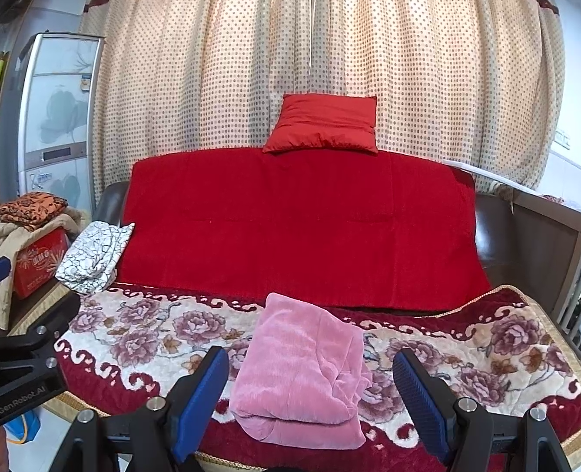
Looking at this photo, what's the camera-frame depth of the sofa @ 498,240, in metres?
Approximately 0.771 metres

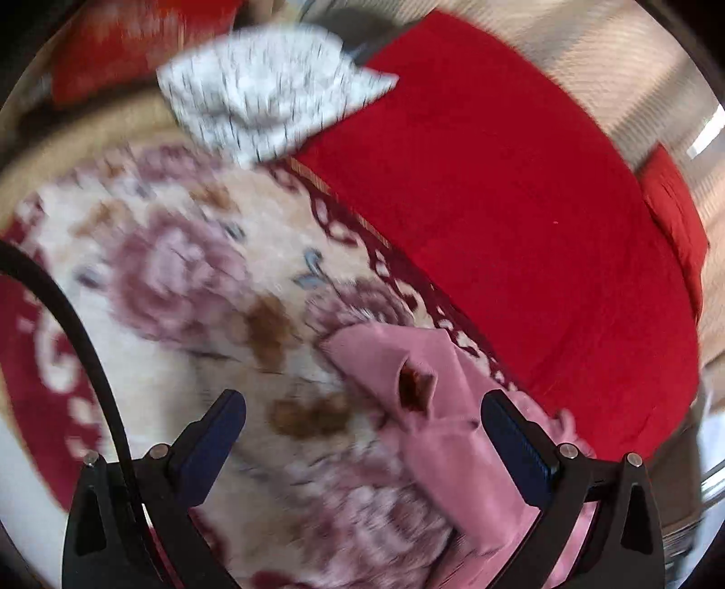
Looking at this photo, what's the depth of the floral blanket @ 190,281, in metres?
Approximately 0.185 metres

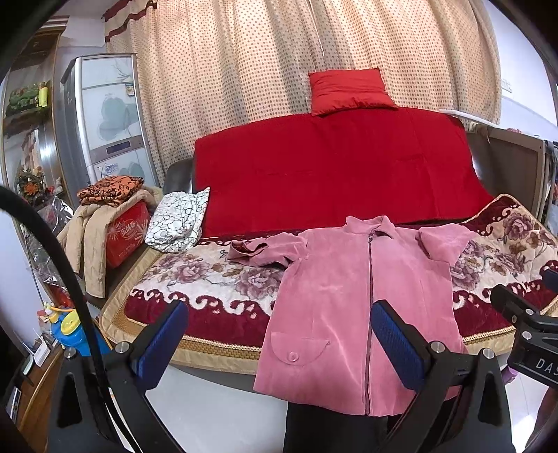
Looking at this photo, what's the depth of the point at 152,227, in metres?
Approximately 0.793 metres

